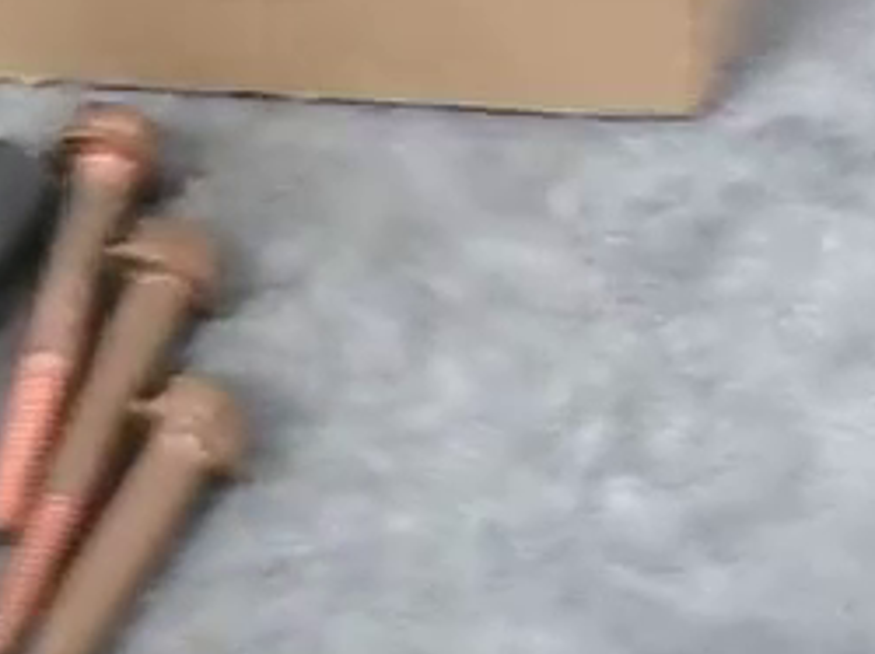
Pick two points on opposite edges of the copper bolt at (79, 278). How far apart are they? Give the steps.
True size ≈ 7.1 cm
Edge pixels: (23, 516), (121, 104)
Apparent size = √((121 - 23)² + (516 - 104)²) = 423 px
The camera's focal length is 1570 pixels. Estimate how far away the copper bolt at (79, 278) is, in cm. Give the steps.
Depth = focal length · true size / apparent size = 1570 · 7.1 / 423 = 26.4 cm
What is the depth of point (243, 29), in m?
0.257
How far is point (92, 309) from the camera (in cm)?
25.5
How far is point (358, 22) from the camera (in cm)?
24.9
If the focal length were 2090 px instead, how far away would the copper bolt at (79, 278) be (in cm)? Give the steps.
Depth = focal length · true size / apparent size = 2090 · 7.1 / 423 = 35.1 cm
